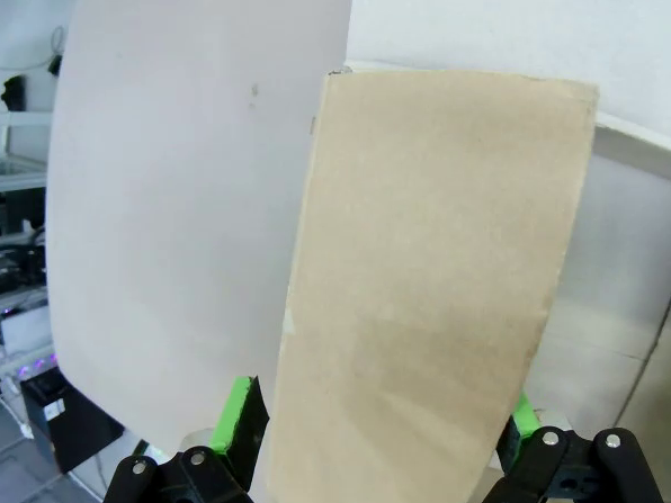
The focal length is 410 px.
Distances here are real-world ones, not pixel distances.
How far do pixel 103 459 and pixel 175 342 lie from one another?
262.6cm

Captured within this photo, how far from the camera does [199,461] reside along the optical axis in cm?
9.2

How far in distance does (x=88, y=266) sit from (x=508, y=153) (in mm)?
468

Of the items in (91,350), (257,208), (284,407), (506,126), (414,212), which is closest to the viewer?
(506,126)

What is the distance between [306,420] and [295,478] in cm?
4.6

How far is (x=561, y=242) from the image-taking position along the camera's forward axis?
99 mm

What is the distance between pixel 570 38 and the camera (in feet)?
0.426

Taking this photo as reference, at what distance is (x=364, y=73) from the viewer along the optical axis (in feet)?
0.508

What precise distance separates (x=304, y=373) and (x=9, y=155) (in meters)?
2.965

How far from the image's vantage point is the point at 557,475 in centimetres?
8.1

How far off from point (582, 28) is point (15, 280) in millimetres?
2261

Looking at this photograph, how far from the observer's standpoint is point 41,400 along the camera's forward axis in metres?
1.428

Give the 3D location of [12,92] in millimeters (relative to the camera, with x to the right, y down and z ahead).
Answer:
(-2210, -1093, 2018)

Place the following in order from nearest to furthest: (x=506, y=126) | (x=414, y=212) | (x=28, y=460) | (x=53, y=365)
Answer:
(x=506, y=126)
(x=414, y=212)
(x=53, y=365)
(x=28, y=460)

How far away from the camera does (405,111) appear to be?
13.9cm

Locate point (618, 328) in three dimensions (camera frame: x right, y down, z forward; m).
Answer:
(0.194, 0.052, 0.229)

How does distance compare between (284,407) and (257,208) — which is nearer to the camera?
(284,407)

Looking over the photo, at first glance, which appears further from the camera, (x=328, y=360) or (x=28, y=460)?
(x=28, y=460)

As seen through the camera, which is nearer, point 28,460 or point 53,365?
point 53,365

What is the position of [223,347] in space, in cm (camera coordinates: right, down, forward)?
(-10.3, 8.8, 36.1)

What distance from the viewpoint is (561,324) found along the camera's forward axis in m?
0.245

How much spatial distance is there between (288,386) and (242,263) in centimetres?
15.3

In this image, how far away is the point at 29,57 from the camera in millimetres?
1924
